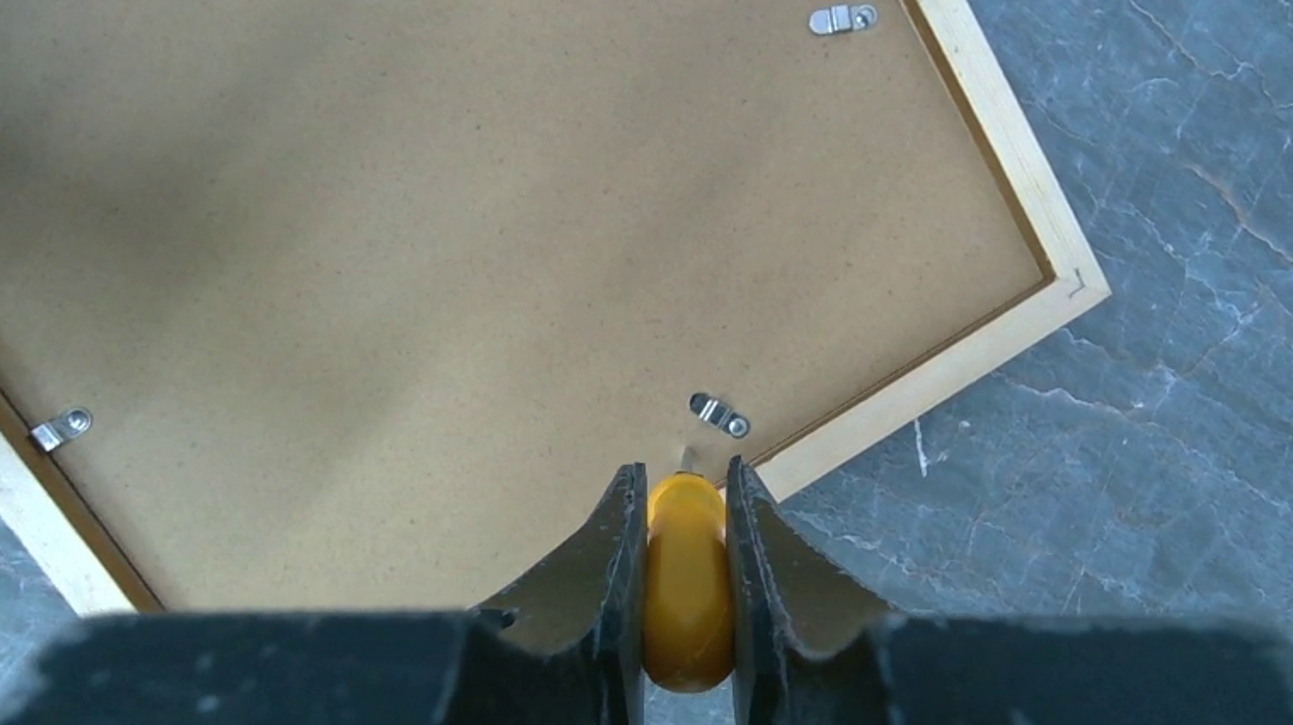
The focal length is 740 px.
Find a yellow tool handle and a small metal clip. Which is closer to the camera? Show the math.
Yellow tool handle: at (685, 577), depth ≈ 8.8 cm
Small metal clip: at (68, 424), depth ≈ 22.9 cm
Comparison: 8.8 < 22.9
Answer: yellow tool handle
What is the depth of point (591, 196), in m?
0.240
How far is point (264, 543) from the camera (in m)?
0.240
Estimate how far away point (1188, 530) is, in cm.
28.2
